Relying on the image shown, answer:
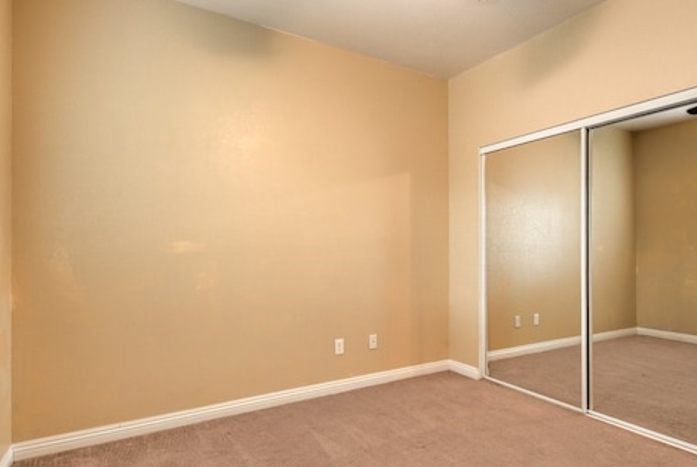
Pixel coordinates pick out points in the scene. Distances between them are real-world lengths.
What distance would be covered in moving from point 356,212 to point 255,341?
4.22ft

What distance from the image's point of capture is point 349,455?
2.46m

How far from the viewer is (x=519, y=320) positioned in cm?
380

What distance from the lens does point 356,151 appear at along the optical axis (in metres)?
3.69

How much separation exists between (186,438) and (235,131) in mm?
2035

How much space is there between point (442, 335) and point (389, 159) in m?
1.71

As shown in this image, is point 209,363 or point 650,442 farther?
point 209,363

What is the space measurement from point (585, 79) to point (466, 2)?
37.9 inches

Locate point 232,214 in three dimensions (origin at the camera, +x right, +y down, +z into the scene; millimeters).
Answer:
(-804, -131, 3148)

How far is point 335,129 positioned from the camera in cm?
359

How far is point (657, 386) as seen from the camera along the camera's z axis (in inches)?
115

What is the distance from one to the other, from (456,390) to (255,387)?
5.17 ft

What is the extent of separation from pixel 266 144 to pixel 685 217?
2897mm

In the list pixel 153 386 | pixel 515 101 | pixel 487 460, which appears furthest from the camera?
pixel 515 101

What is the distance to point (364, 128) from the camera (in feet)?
12.3

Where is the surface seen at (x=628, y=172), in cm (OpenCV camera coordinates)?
(202, -44, 308)

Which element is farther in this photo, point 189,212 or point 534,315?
point 534,315

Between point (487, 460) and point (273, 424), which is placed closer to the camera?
point (487, 460)

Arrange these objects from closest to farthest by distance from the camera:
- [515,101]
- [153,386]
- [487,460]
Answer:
[487,460] < [153,386] < [515,101]

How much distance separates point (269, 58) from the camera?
3334mm

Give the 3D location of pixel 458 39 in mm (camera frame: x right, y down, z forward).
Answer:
(858, -1493, 3408)

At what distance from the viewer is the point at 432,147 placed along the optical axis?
162 inches

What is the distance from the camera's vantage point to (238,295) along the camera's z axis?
3.16 meters
